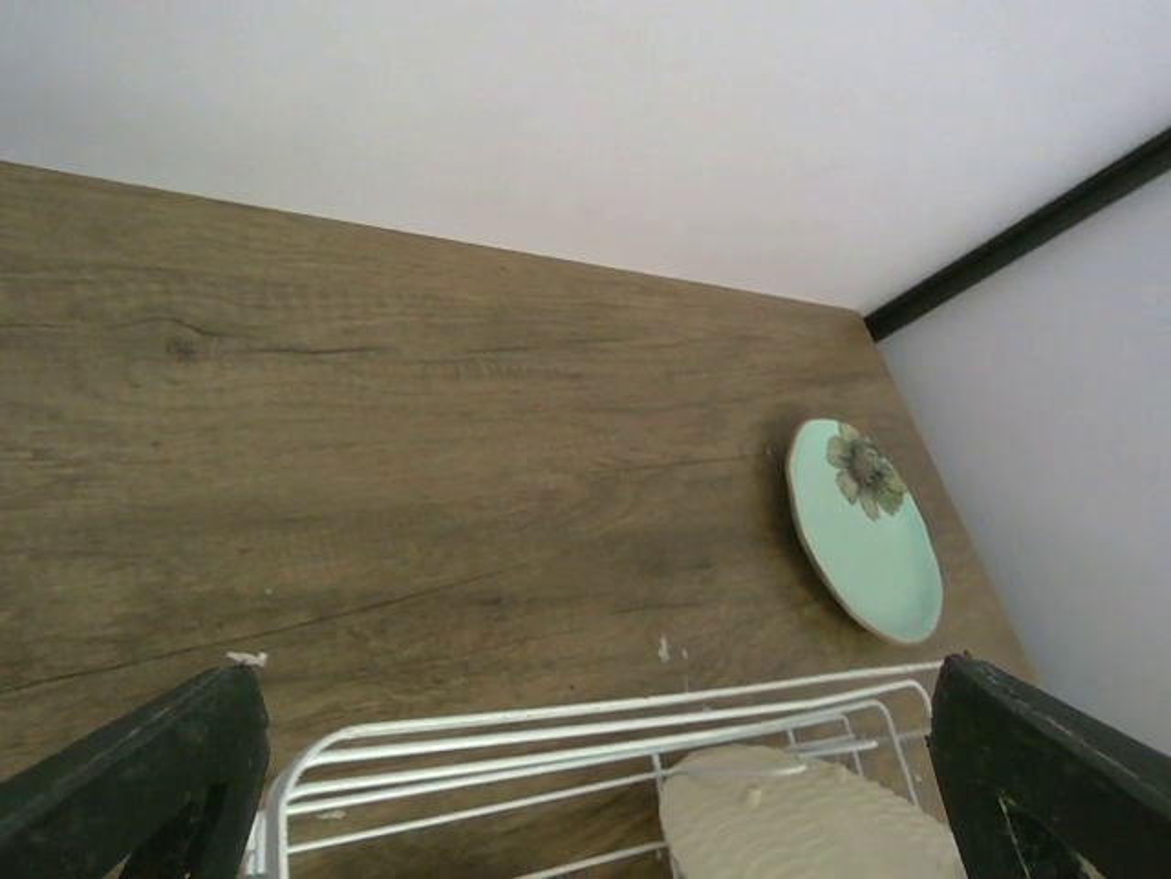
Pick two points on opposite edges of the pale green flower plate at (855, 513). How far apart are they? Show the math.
True span ≈ 19.8 cm
Edge pixels: (804, 423), (923, 638)
Span in the image = √((923 - 804)² + (638 - 423)²) = 246 px
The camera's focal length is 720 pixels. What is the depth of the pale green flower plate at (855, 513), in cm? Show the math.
Depth = focal length × true span / span in the image = 720 × 19.8 / 246 = 58.0 cm
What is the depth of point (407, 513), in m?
0.363
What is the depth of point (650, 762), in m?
0.388
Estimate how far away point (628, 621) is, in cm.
42.2
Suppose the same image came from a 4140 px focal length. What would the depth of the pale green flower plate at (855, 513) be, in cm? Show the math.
Depth = focal length × true span / span in the image = 4140 × 19.8 / 246 = 333.2 cm
